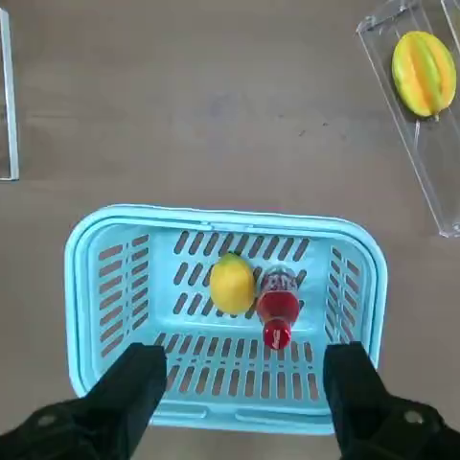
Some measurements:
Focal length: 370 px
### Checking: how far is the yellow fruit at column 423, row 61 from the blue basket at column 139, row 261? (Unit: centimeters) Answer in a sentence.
Taking depth into account, the yellow fruit at column 423, row 61 and the blue basket at column 139, row 261 are 43.7cm apart.

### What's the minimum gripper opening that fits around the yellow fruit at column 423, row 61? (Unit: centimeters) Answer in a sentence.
To grasp the yellow fruit at column 423, row 61, the gripper must open about 7.6cm.

